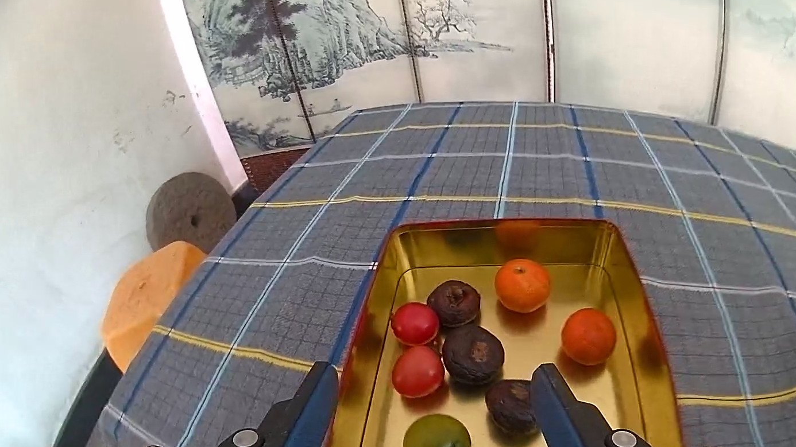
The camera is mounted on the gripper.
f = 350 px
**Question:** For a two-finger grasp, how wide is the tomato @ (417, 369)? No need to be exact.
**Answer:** 3 centimeters

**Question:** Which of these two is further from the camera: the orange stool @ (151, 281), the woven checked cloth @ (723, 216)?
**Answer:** the orange stool

